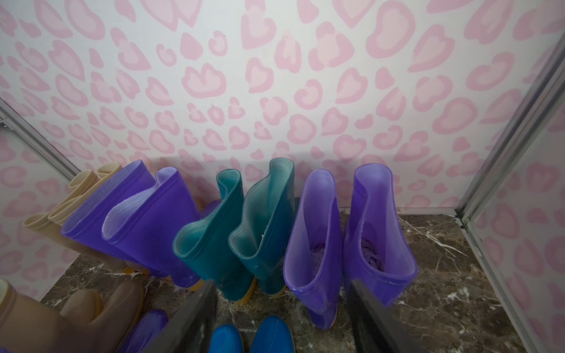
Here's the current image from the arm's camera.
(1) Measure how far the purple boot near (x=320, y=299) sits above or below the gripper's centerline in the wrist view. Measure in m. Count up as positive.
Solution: -0.135
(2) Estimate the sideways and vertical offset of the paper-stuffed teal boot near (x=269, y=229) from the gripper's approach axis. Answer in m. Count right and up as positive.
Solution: (-0.015, -0.081)
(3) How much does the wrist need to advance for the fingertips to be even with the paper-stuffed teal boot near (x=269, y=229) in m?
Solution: 0.136
